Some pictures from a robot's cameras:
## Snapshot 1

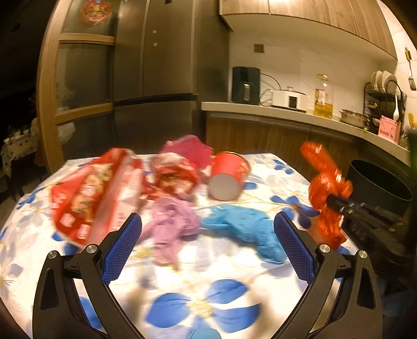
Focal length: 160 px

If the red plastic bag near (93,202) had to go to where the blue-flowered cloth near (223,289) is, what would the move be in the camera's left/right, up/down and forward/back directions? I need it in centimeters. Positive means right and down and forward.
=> 14.7, 8.2, -2.0
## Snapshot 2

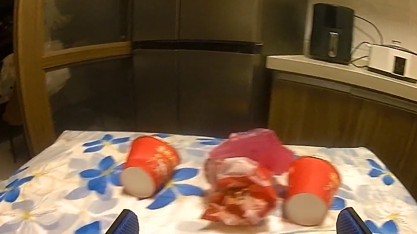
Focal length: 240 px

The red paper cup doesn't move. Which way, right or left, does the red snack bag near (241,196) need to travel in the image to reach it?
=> right
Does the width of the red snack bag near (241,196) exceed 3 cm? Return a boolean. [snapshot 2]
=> true
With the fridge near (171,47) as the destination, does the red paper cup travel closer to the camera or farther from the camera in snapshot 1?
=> farther
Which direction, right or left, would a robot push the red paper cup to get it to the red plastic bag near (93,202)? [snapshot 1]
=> left
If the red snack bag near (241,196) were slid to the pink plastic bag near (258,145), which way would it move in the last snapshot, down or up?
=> up
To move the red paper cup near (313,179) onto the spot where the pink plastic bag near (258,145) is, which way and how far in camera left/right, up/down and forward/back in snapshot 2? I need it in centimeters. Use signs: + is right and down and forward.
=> -6.4, -4.1, 3.1
